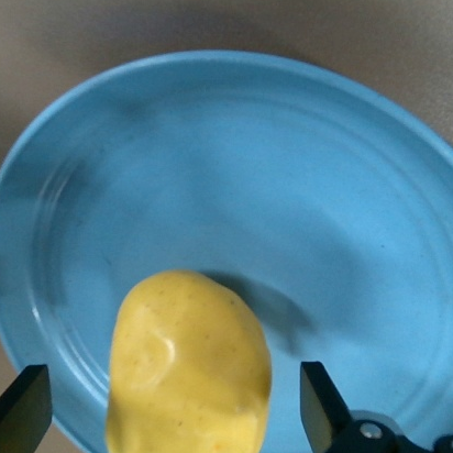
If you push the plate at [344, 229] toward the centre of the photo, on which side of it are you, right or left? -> right
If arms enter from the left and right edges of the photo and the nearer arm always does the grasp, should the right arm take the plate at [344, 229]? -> yes
